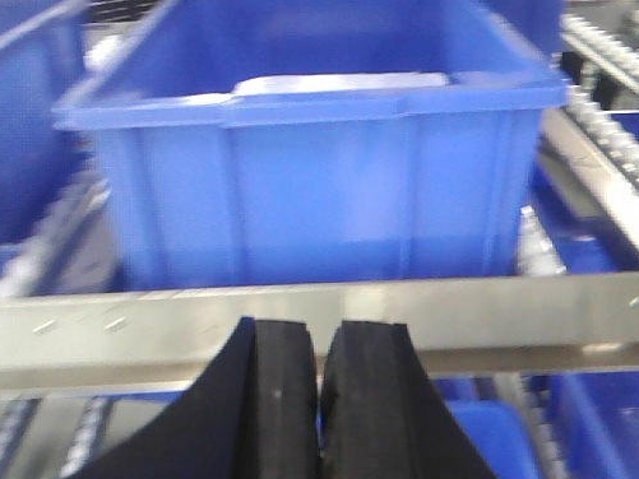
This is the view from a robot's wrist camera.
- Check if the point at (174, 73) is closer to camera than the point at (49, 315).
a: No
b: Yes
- a
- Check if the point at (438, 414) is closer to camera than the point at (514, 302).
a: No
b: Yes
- b
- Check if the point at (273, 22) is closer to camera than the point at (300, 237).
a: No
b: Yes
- a
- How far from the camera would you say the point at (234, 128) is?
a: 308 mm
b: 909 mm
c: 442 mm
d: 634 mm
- c
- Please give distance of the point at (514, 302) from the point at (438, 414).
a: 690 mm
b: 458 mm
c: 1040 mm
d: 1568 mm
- b
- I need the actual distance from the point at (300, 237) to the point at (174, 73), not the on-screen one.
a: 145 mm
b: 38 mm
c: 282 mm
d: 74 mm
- c
